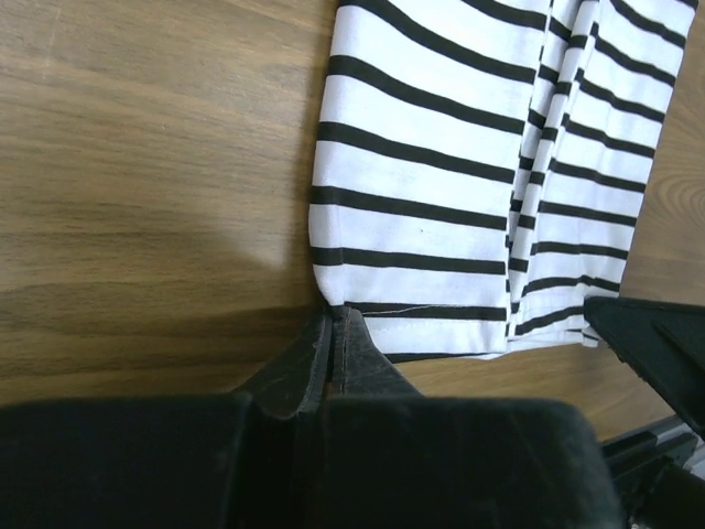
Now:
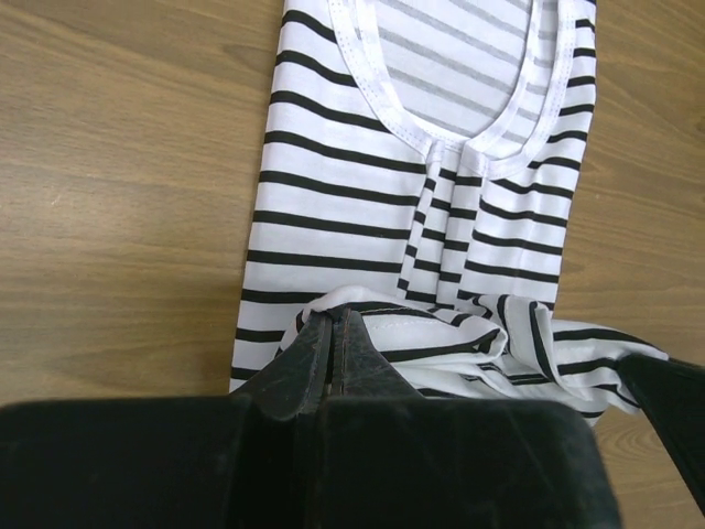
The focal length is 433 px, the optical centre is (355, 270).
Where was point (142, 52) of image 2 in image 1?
out of view
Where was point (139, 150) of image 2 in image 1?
out of view
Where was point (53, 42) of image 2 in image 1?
out of view
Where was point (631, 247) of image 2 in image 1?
out of view
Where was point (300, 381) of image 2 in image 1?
on the gripper
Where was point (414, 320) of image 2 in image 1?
moved
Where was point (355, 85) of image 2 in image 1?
out of view
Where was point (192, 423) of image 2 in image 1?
on the gripper
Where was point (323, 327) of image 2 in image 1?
on the gripper
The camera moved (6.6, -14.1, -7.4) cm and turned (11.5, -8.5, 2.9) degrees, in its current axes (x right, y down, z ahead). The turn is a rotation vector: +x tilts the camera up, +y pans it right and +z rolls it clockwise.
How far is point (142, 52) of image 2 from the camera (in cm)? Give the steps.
Match in image 1: out of view, so can't triangulate
Depth by eye ≈ 18.3 cm
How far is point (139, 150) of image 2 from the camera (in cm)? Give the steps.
Match in image 1: out of view, so can't triangulate
Depth by eye ≈ 18.5 cm
